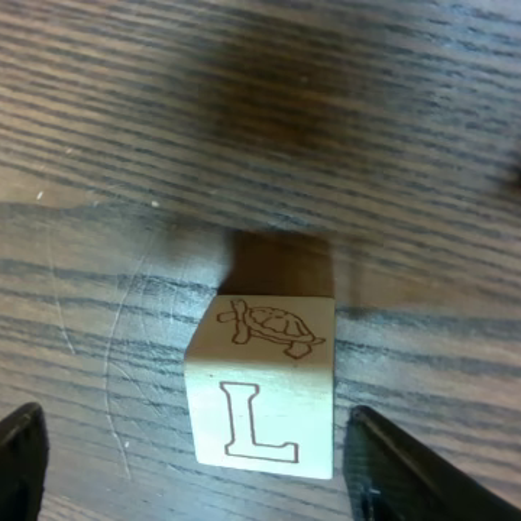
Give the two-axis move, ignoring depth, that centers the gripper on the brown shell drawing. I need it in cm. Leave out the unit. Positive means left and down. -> (-1.8, -1.4)
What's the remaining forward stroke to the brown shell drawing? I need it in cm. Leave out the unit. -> 1.8
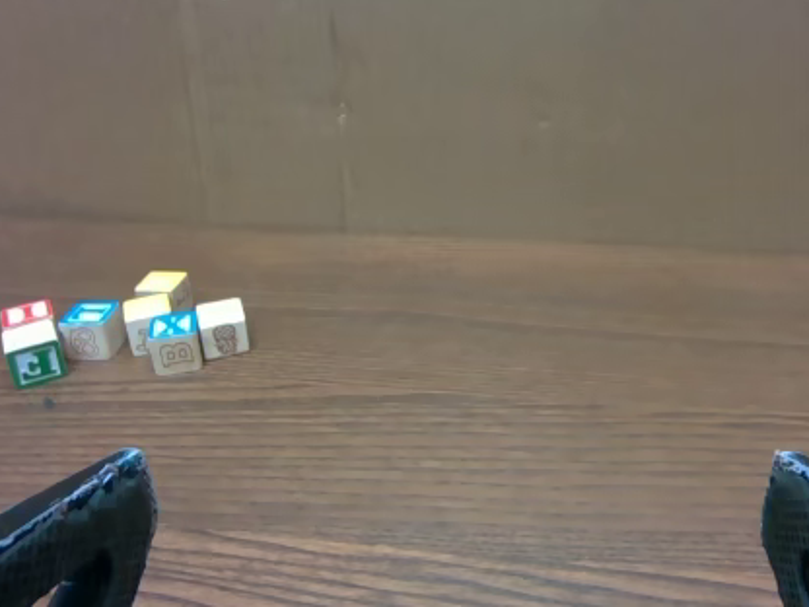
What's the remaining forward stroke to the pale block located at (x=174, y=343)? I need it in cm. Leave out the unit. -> 28.0
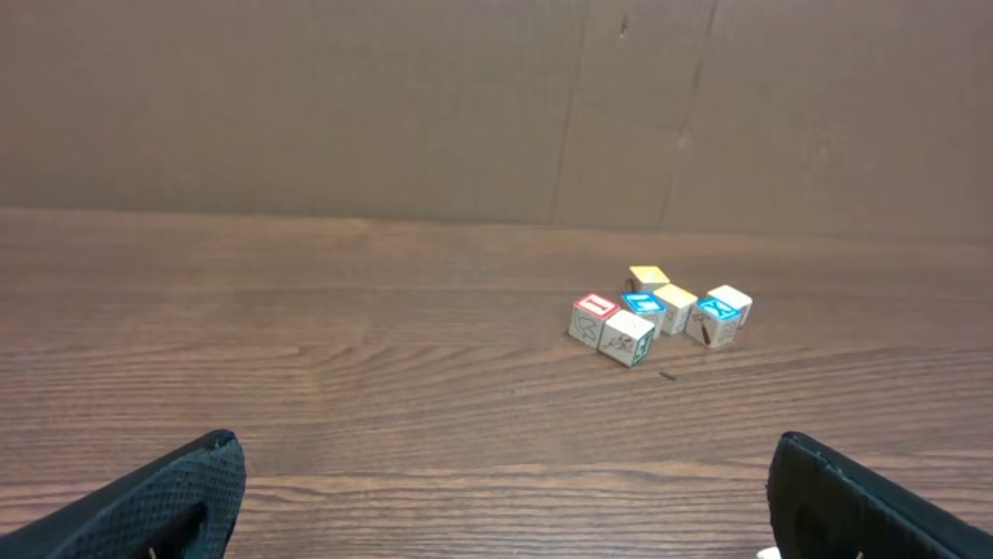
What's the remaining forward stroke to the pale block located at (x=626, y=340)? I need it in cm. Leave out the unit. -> 26.2
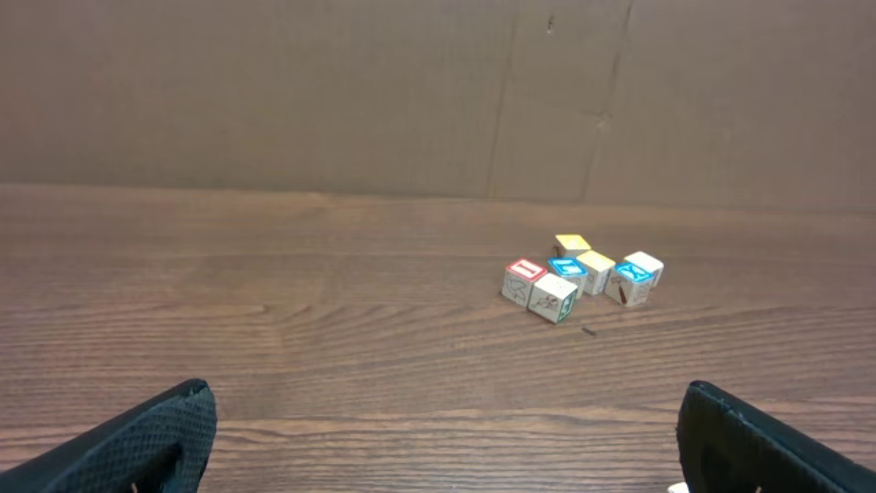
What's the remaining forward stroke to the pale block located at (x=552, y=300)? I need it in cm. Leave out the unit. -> 26.3
